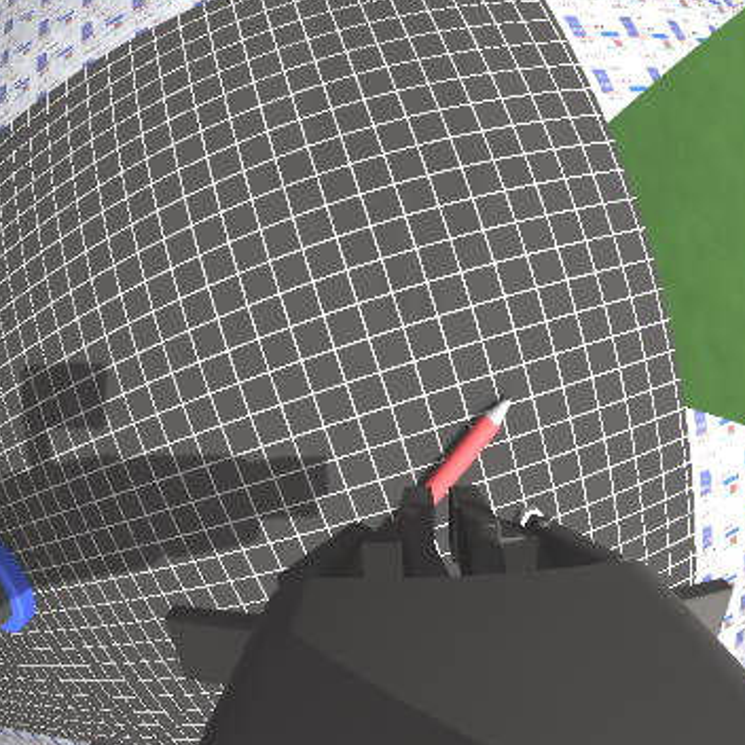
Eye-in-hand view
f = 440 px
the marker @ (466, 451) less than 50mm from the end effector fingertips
No.

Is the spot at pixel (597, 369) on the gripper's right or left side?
right

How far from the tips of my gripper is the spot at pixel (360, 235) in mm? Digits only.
152

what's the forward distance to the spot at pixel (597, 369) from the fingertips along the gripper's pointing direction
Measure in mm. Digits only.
97

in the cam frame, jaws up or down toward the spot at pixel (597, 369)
up

